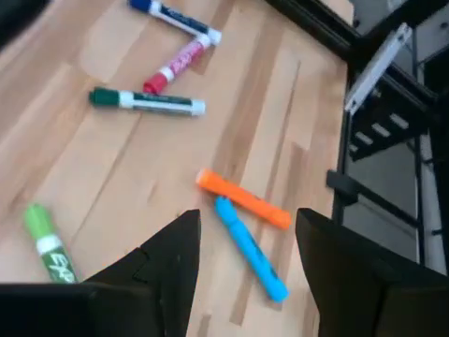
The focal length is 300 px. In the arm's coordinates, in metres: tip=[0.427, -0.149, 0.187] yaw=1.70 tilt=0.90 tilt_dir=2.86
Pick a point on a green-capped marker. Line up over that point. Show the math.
Green-capped marker: pixel (37, 219)
Spot straight below the gripper: (137, 281)
Offset right in the image: about -0.086 m
Offset up in the image: about 0.039 m
Image right, in the arm's axes = (cos(yaw), sin(yaw)) = (cos(1.70), sin(1.70)) = (-0.129, 0.992)
Image up, in the arm's axes = (-sin(yaw), cos(yaw)) = (-0.992, -0.129)
Move = offset right * image right + offset up * image up = -0.086 * (-0.129, 0.992) + 0.039 * (-0.992, -0.129) = (-0.028, -0.090) m
Target = tip + move = (0.427, -0.149) + (-0.028, -0.090) = (0.399, -0.239) m
Length of the move = sqrt((-0.028)^2 + (-0.090)^2) = 0.094 m
Lined up already (within 0.02 m)? 0.094 >= 0.02, so no
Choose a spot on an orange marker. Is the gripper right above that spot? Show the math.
Orange marker: pixel (210, 181)
Spot straight below the gripper: (137, 281)
Offset right in the image: about 0.059 m
Offset up in the image: about 0.100 m
Image right, in the arm's axes = (cos(yaw), sin(yaw)) = (cos(1.70), sin(1.70)) = (-0.129, 0.992)
Image up, in the arm's axes = (-sin(yaw), cos(yaw)) = (-0.992, -0.129)
Move = offset right * image right + offset up * image up = 0.059 * (-0.129, 0.992) + 0.100 * (-0.992, -0.129) = (-0.107, 0.046) m
Target = tip + move = (0.427, -0.149) + (-0.107, 0.046) = (0.320, -0.103) m
Length of the move = sqrt((-0.107)^2 + 0.046^2) = 0.116 m
Lined up (within 0.02 m)? 0.116 >= 0.02, so no
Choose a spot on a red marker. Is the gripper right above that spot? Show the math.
Red marker: pixel (195, 48)
Spot straight below the gripper: (137, 281)
Offset right in the image: about 0.031 m
Offset up in the image: about 0.265 m
Image right, in the arm's axes = (cos(yaw), sin(yaw)) = (cos(1.70), sin(1.70)) = (-0.129, 0.992)
Image up, in the arm's axes = (-sin(yaw), cos(yaw)) = (-0.992, -0.129)
Move = offset right * image right + offset up * image up = 0.031 * (-0.129, 0.992) + 0.265 * (-0.992, -0.129) = (-0.267, -0.003) m
Target = tip + move = (0.427, -0.149) + (-0.267, -0.003) = (0.160, -0.152) m
Length of the move = sqrt((-0.267)^2 + (-0.003)^2) = 0.267 m
Lined up (within 0.02 m)? 0.267 >= 0.02, so no
